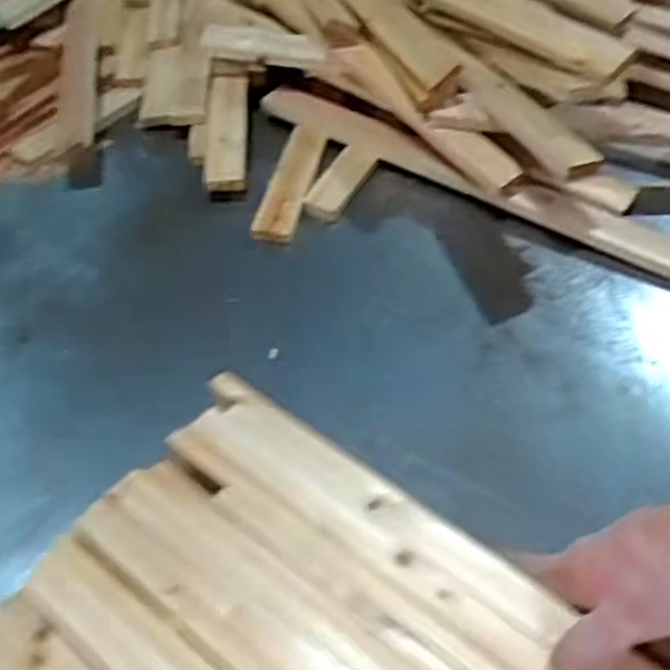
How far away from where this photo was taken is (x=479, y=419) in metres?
0.613

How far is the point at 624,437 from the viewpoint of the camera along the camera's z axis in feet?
1.943

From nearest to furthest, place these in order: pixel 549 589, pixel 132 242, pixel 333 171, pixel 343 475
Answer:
1. pixel 549 589
2. pixel 343 475
3. pixel 132 242
4. pixel 333 171

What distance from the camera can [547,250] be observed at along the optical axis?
74.1 centimetres

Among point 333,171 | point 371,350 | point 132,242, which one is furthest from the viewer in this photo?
point 333,171

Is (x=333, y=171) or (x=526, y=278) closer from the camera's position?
(x=526, y=278)

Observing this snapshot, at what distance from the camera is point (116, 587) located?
1.575ft

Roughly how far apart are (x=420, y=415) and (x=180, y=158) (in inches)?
16.57

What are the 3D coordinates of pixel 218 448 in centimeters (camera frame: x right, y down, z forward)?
(-8.6, 8.3, 55.2)

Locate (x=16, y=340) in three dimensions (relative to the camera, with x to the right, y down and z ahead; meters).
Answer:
(-0.289, 0.005, 0.685)

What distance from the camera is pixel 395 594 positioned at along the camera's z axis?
0.479 metres

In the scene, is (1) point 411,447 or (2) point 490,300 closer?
(1) point 411,447

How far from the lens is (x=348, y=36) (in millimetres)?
847

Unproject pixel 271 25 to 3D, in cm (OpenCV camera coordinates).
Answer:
(-7.3, -36.1, 87.2)

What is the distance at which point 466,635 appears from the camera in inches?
18.27

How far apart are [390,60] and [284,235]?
228 mm

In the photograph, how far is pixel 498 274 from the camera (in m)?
0.730

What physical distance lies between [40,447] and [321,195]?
37.5 centimetres

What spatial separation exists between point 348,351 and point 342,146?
28.9 cm

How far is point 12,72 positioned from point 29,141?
16.4 centimetres

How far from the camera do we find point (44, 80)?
3.087 ft

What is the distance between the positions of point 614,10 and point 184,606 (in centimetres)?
80.2

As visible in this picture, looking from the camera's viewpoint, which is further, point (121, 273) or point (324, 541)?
point (121, 273)
